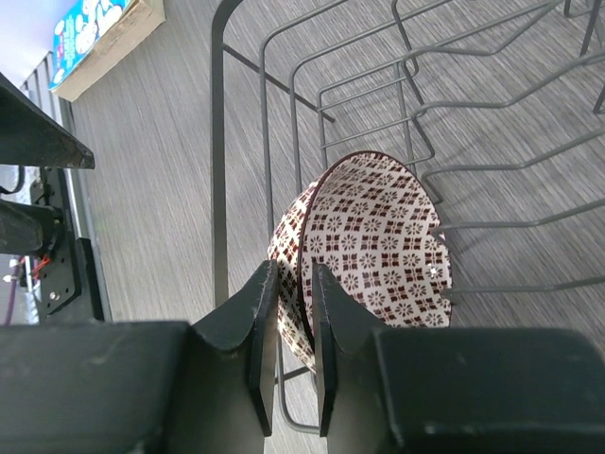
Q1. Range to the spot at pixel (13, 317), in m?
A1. Close to 0.482 m.

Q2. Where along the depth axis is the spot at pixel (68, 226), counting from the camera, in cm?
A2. Maybe 45.4 cm.

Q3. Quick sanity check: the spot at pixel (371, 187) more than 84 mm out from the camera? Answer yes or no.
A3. Yes

